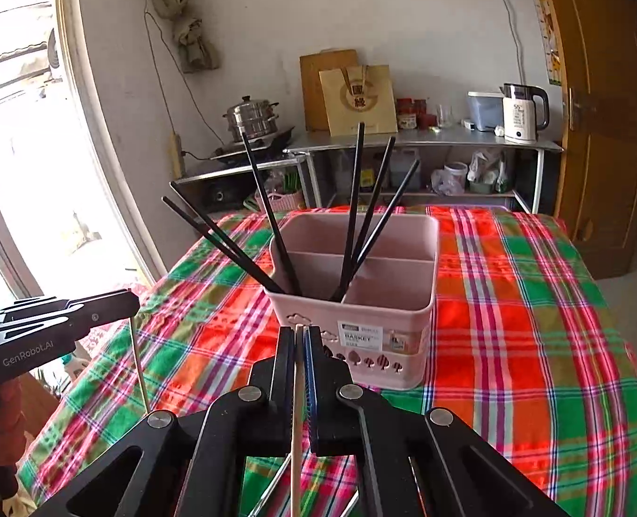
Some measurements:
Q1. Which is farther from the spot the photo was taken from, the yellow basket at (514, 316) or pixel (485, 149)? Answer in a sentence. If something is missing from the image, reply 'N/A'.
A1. N/A

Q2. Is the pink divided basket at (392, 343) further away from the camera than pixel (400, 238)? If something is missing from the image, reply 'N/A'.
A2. no

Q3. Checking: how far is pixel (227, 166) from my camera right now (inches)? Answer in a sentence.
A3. The photo places pixel (227, 166) at a depth of 50.9 inches.

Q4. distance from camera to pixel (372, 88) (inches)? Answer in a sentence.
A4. The scene depth at pixel (372, 88) is 43.0 inches.

